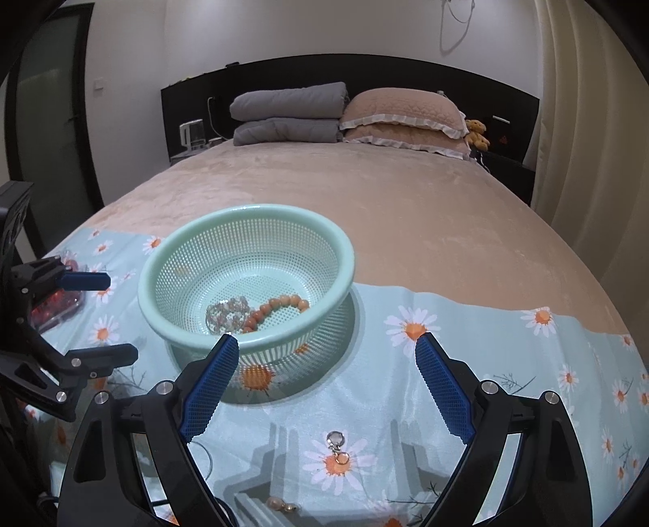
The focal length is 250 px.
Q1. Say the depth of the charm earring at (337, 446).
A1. ~158 millimetres

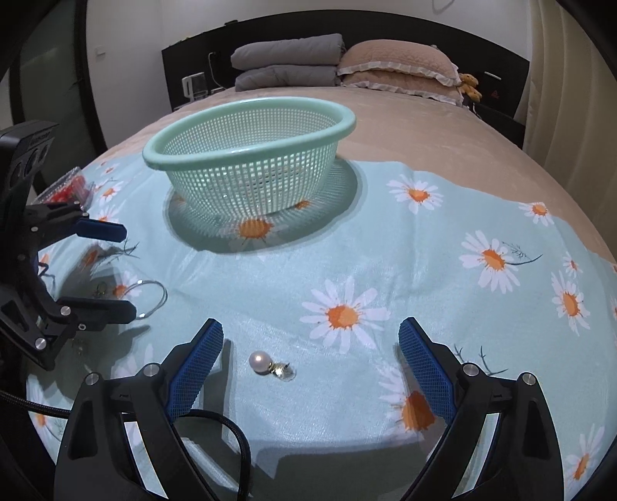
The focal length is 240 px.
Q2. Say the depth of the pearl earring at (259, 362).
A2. ~113 millimetres

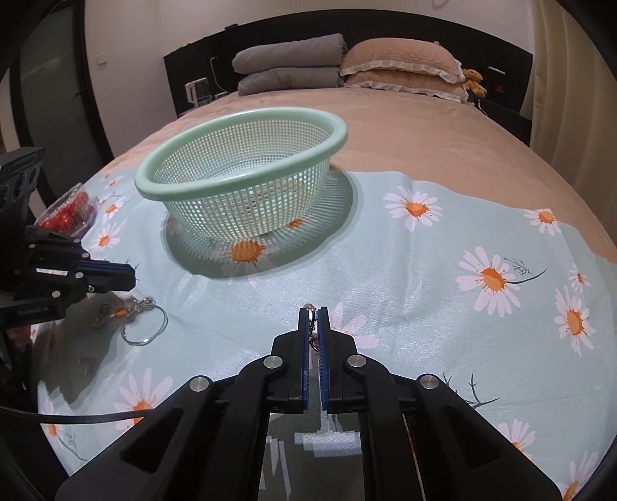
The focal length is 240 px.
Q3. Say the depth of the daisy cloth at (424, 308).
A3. ~142 millimetres

